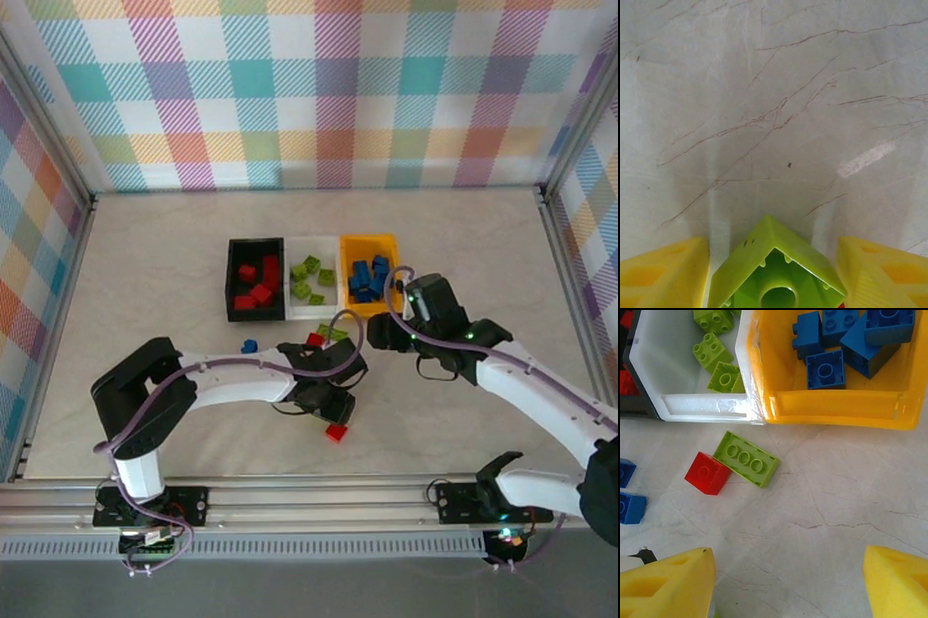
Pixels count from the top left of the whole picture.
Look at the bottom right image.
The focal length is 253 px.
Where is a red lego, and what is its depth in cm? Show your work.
Position in the image: (708, 474)
Edge pixels: (691, 464), (723, 485)
Size in the image = √((723 - 691)² + (485 - 464)²) = 38 px
Actual size ≈ 3.8 cm
Distance = focal length · actual size / size in the image = 253 · 3.8 / 38 = 25.3 cm
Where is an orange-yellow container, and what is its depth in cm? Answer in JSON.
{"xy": [838, 416], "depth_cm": 19.4}
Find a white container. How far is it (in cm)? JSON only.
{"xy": [697, 409], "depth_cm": 24.0}
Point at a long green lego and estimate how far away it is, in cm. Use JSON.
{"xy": [746, 458], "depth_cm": 24.6}
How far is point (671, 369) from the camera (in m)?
0.256
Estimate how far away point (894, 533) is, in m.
0.197
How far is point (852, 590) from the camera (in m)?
0.200
